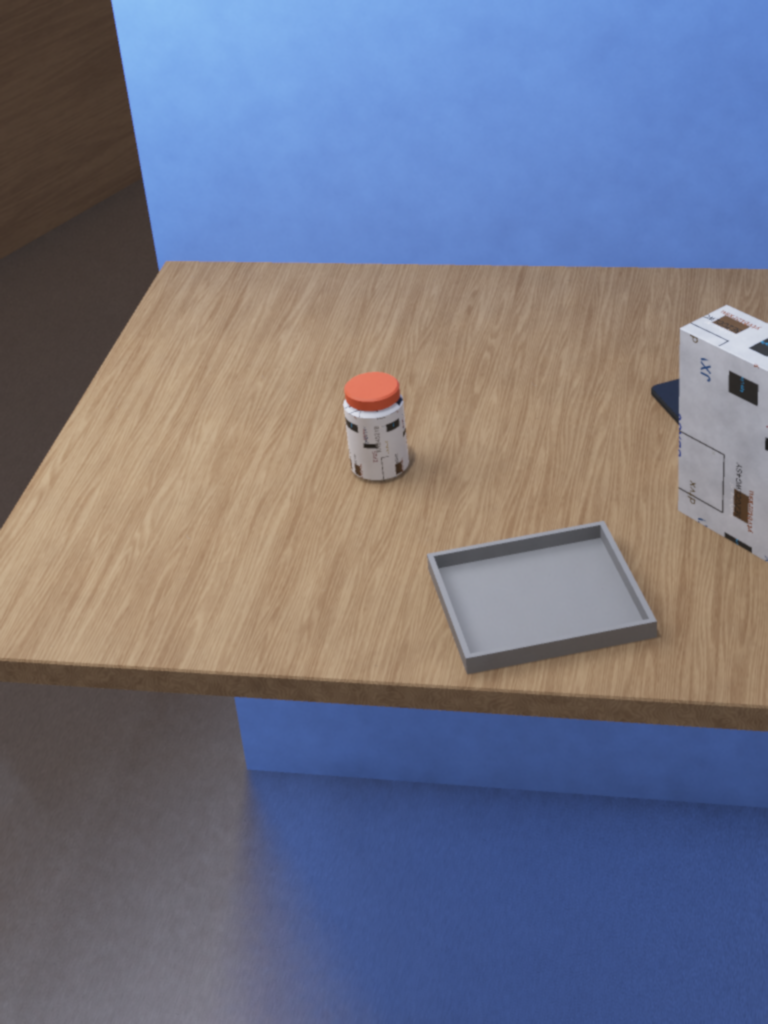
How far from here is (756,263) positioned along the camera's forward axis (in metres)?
2.172

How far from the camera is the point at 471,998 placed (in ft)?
7.999

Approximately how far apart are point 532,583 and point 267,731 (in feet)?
3.817

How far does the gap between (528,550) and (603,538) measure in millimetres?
73

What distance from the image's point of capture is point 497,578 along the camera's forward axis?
1.714 metres

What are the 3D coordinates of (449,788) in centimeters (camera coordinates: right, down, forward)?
(10.1, 42.5, 277.2)

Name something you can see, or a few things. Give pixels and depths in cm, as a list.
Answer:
- jar [375,426]: 182.6 cm

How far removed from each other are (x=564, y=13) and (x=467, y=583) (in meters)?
0.721

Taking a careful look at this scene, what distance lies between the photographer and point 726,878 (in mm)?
2574

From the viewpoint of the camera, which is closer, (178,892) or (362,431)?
(362,431)

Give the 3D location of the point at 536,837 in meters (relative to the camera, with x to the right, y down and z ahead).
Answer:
(0.226, 0.482, 2.672)

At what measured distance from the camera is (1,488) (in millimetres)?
3571

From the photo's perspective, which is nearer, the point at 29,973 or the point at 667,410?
the point at 667,410

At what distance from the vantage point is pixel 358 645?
1.655 m

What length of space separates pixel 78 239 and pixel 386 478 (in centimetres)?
278.3

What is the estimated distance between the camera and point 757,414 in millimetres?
1627

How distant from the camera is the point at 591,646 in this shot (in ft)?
5.310

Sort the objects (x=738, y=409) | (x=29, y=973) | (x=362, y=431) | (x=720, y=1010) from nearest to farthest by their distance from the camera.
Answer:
(x=738, y=409) < (x=362, y=431) < (x=720, y=1010) < (x=29, y=973)
